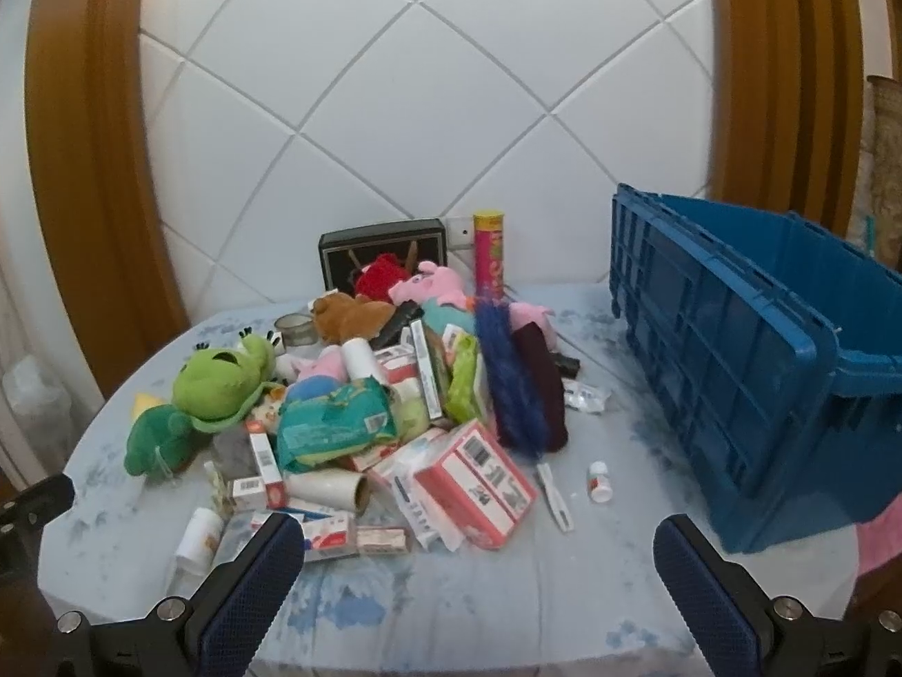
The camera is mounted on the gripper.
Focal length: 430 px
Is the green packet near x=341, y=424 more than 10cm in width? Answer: Nope.
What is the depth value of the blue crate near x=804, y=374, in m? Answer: 0.249m.
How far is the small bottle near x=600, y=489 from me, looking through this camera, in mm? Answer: 492mm.
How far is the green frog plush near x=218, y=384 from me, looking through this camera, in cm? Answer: 51.2cm.
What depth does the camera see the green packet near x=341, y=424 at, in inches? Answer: 18.4in.
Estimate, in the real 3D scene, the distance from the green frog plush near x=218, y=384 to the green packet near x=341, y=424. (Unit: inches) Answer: 8.5in.
